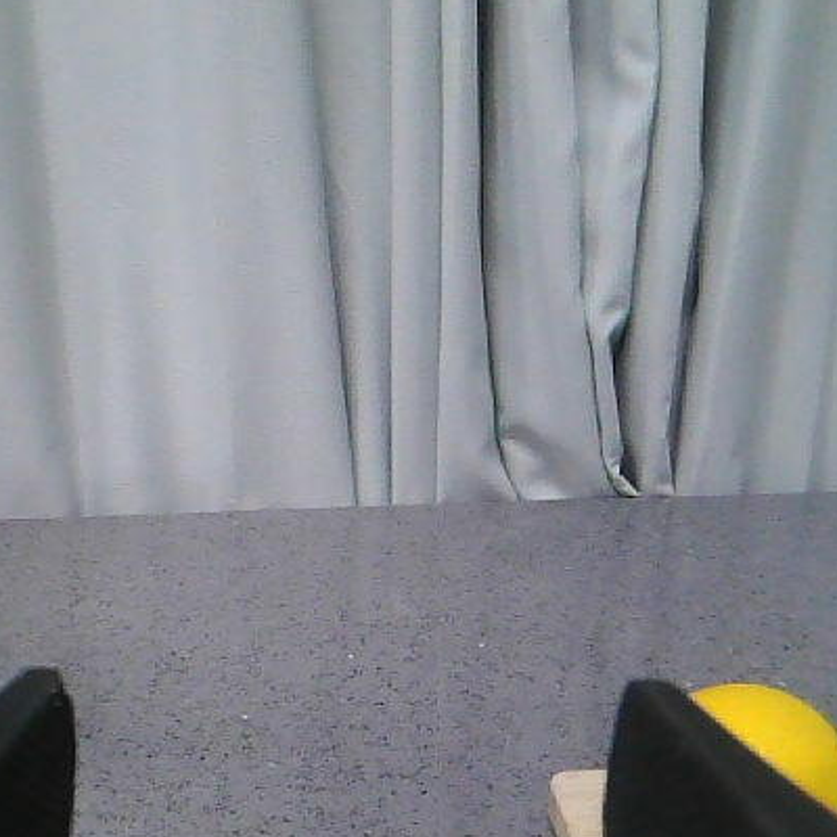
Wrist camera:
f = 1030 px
To be level with the lemon @ (768, 718), the gripper must still advance 20.5 cm.
For the fingers to line up with the lemon @ (768, 718), the hand should shift 14.9 cm right.
